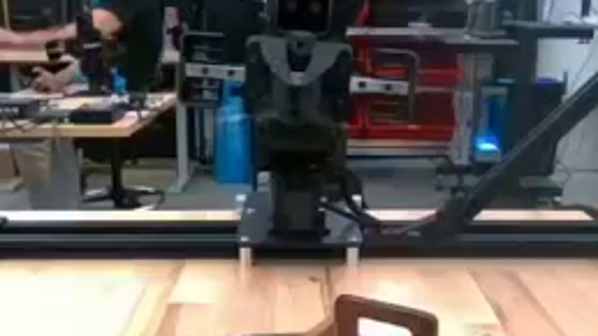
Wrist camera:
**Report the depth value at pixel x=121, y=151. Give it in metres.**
About 3.633 metres

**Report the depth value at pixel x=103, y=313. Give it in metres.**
About 0.617 metres

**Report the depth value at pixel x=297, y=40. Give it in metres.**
About 0.596 metres

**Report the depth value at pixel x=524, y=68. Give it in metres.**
About 3.750 metres

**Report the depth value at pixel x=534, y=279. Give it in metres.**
About 0.701 metres

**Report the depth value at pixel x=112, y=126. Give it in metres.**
About 2.009 metres

